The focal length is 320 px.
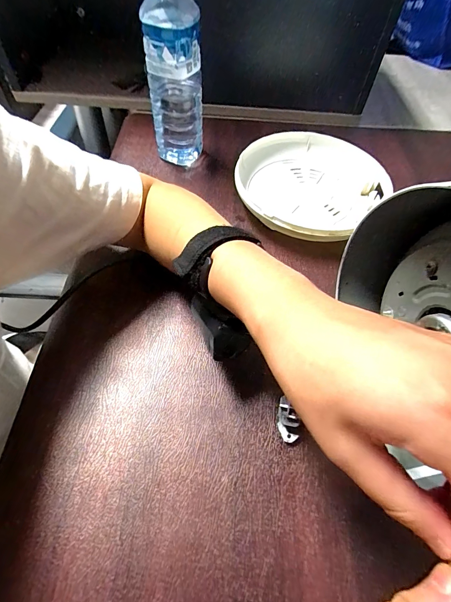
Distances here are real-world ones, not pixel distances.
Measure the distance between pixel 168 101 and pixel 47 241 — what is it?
10.71 inches

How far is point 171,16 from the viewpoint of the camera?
371mm

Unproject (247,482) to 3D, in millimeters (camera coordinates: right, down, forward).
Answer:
(17, 146, 254)

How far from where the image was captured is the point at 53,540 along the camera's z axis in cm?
22.6

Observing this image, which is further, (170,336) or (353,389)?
(170,336)

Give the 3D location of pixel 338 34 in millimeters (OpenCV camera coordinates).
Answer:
(207, -488, 581)

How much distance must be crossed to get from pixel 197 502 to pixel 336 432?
0.16 metres

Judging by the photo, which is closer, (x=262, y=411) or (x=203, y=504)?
(x=203, y=504)

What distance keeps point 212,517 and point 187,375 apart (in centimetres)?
11.5

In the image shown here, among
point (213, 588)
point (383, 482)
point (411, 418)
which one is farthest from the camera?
point (213, 588)

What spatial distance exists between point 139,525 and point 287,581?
11.1 cm

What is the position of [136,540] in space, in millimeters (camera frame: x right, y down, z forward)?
(-65, 174, 229)

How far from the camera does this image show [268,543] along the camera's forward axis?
233 millimetres

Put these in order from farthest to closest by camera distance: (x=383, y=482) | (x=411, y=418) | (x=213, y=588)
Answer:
(x=213, y=588) → (x=383, y=482) → (x=411, y=418)

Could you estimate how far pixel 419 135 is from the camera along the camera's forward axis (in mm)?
563

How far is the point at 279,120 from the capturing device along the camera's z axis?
0.57 meters

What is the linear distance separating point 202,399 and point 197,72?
0.40m

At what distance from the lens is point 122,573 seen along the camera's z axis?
0.22m

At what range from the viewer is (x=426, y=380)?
0.366 ft

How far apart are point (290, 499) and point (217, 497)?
0.187 feet

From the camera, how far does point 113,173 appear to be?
0.923 feet

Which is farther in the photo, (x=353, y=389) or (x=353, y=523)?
(x=353, y=523)

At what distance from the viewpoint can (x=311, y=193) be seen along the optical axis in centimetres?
44.5
